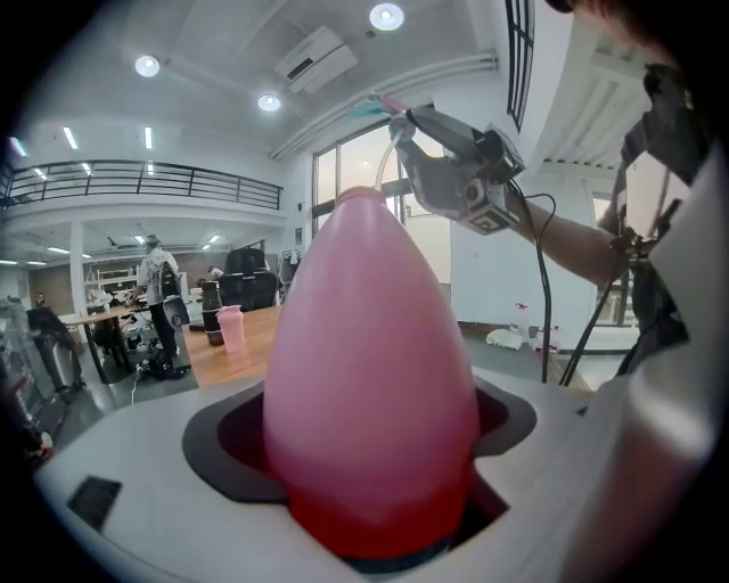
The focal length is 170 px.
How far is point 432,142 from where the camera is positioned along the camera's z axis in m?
2.225

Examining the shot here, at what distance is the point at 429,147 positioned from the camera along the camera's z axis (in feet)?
7.476

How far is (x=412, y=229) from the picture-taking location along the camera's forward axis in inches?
110.58

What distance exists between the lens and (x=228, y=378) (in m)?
0.260

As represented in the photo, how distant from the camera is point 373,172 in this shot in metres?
3.114

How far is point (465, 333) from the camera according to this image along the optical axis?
2.196 meters
